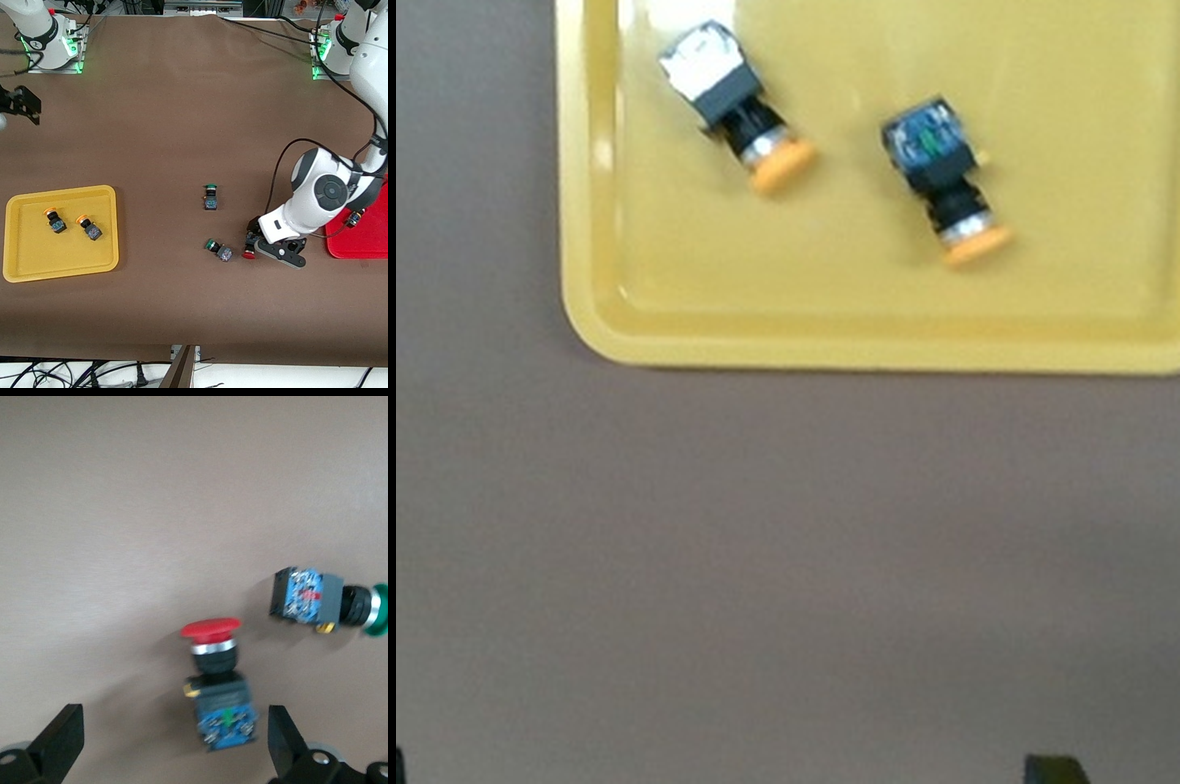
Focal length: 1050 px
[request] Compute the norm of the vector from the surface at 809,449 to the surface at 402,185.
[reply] 25.2 centimetres.
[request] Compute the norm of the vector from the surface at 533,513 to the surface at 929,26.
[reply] 32.8 centimetres.
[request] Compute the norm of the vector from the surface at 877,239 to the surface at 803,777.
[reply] 30.1 centimetres.
